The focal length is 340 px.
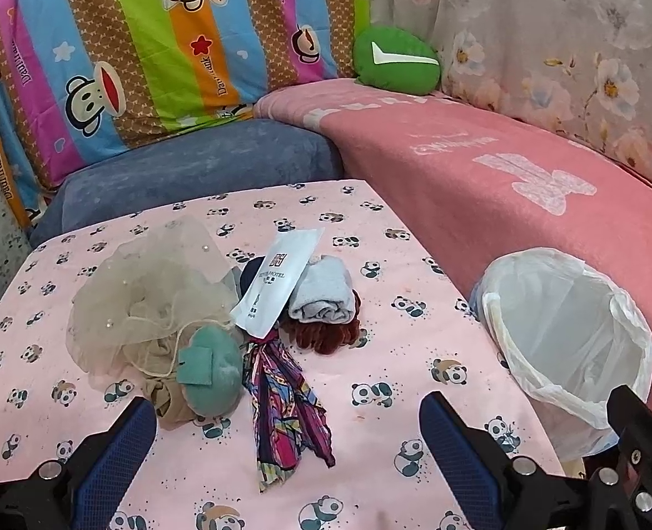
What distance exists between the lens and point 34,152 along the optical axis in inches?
26.45

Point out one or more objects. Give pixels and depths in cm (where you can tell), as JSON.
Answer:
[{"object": "rolled pale-blue cloth", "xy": [323, 293], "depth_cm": 28.3}, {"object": "white hotel sachet", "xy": [279, 282], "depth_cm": 29.3}, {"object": "beige mesh pouch", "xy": [145, 293]}, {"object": "patterned fabric strip", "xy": [287, 410], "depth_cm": 24.7}, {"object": "dark red scrunchie", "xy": [329, 335], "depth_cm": 30.4}, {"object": "striped cartoon-print quilt", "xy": [151, 38], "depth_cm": 72.8}]

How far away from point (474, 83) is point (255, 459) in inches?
52.72

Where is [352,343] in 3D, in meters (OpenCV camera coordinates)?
(0.025, 0.074, 0.317)

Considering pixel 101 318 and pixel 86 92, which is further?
pixel 86 92

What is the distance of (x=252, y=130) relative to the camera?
97.7 centimetres

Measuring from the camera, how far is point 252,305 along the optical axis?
0.977 feet

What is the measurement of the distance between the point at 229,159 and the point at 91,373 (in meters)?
0.624

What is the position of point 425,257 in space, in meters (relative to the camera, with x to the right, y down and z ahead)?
(0.128, -0.012, 0.429)

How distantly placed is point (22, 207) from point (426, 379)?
109.8 centimetres

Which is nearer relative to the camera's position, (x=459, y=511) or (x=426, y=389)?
(x=459, y=511)

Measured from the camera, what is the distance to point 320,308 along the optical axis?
28.1 cm

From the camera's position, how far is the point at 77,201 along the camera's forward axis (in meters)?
0.643

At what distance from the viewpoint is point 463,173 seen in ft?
1.842

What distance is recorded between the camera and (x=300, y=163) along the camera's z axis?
85.1 centimetres

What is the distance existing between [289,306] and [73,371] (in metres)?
0.248

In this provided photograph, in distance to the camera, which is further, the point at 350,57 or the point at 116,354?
the point at 350,57

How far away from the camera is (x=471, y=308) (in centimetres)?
35.8
